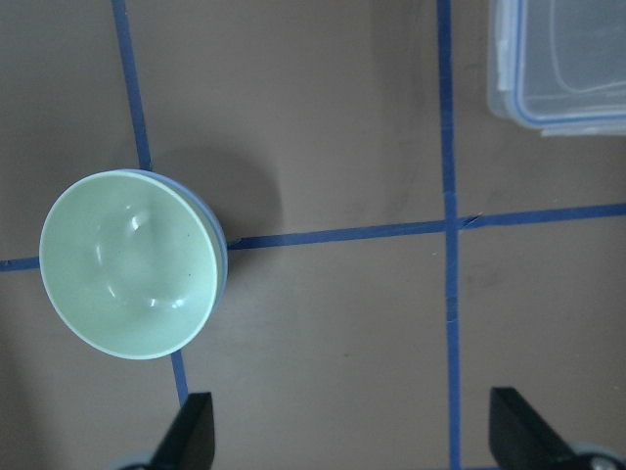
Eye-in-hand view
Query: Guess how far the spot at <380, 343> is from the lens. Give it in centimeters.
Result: around 39.8 centimetres
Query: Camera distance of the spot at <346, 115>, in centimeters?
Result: around 35.6 centimetres
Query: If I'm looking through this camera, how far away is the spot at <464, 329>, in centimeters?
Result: around 39.1 centimetres
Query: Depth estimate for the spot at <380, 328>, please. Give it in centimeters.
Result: around 39.5 centimetres
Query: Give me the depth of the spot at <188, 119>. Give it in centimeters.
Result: around 36.4 centimetres
